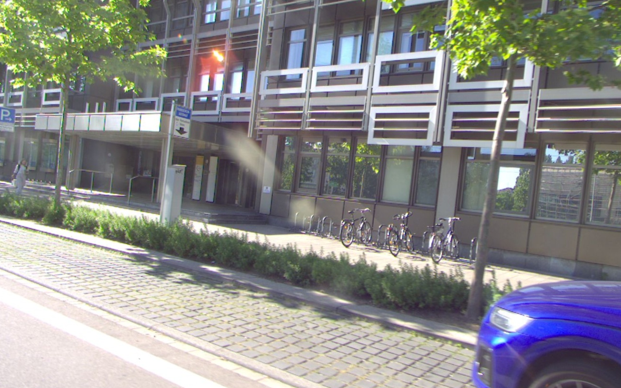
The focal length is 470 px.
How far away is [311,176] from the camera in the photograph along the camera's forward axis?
17713 millimetres

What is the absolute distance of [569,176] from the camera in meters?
11.9

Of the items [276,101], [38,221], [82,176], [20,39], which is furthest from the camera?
[82,176]

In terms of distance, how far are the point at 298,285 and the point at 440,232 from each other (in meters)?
7.39

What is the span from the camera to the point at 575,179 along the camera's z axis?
464 inches

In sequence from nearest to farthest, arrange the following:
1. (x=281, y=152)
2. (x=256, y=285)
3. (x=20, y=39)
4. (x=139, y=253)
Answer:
(x=256, y=285) < (x=139, y=253) < (x=20, y=39) < (x=281, y=152)

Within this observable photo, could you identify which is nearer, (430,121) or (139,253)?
(139,253)

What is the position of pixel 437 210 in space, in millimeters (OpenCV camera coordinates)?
(3859, 478, 14022)

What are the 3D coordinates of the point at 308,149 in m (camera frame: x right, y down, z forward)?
(-0.02, -1.57, 17.82)

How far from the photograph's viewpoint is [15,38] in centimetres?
1165

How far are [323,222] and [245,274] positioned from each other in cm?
693

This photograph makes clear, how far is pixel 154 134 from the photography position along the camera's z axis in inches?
741

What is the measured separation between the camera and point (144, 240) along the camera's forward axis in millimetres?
10233

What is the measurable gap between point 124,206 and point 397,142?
11678 millimetres

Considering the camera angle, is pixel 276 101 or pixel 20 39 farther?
pixel 276 101

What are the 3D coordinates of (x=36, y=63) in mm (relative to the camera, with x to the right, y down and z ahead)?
(-6560, -3007, 12285)

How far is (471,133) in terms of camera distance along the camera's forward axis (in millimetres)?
13513

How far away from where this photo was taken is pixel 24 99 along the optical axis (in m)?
30.7

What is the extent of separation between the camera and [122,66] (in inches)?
535

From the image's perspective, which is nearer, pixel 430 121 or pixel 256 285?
pixel 256 285

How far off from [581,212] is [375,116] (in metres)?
6.42

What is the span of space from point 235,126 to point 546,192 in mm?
15481

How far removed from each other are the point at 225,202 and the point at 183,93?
18.6 feet
